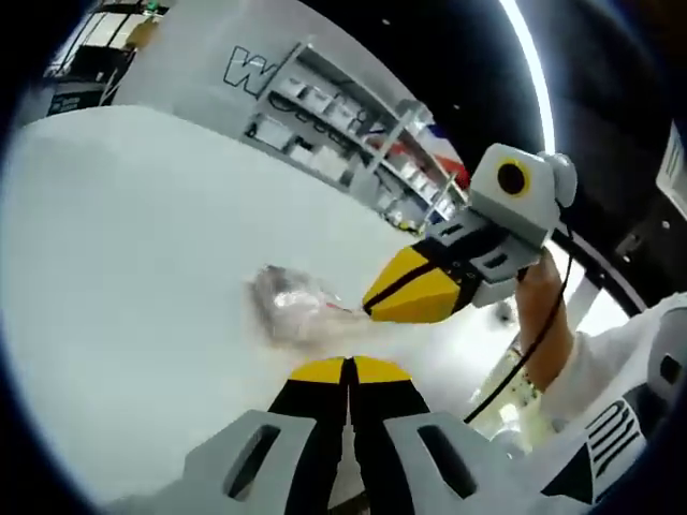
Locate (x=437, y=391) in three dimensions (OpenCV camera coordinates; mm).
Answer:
(87, 129, 183)

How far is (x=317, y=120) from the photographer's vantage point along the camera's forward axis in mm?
2556

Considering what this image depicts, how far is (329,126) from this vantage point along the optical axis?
2.631 m

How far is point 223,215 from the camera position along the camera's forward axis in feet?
0.800

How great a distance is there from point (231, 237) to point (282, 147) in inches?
98.21

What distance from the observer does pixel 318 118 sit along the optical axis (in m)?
2.523

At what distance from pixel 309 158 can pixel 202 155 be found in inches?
87.05

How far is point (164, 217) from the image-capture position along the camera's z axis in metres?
0.164

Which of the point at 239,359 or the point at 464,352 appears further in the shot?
the point at 464,352

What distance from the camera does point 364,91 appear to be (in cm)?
215.9

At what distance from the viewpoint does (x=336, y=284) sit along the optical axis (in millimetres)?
264

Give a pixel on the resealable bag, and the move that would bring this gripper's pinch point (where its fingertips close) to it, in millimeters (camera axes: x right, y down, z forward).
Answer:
(292, 303), offset (-37, -18, 35)

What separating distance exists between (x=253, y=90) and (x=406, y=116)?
1928 millimetres

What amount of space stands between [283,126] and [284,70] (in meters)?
0.660

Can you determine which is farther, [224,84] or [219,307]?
[224,84]

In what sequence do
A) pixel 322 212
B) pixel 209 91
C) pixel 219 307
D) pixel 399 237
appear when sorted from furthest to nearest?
pixel 209 91, pixel 399 237, pixel 322 212, pixel 219 307

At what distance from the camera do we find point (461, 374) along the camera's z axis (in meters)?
0.234

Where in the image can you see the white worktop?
(129,236)

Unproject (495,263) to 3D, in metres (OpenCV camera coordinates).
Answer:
(0.105, 0.004, 0.138)
